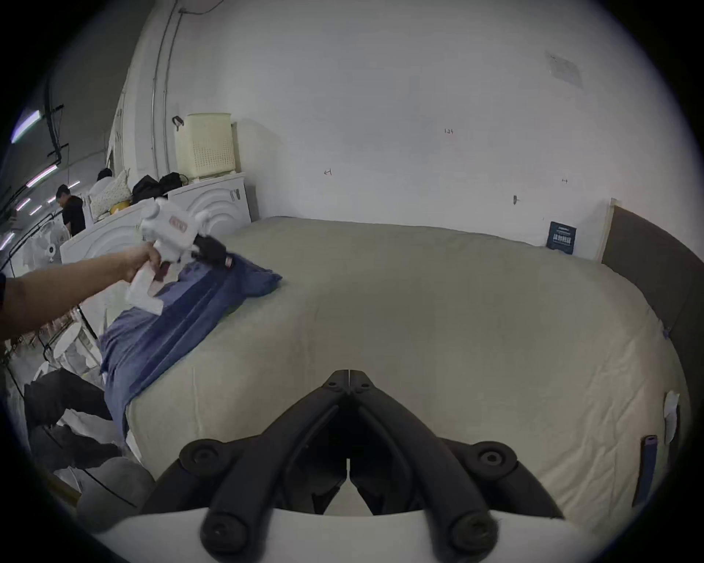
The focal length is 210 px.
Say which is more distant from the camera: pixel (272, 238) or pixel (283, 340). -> pixel (272, 238)
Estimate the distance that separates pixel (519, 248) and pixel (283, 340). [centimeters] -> around 90.6 cm
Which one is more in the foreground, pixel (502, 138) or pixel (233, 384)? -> pixel (233, 384)
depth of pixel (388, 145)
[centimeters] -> around 86.6 cm
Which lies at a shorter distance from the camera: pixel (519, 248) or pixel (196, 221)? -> pixel (196, 221)
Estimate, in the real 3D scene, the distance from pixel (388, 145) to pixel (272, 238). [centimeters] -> around 70.8 cm
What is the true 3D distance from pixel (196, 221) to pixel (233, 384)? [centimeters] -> around 30.2 cm
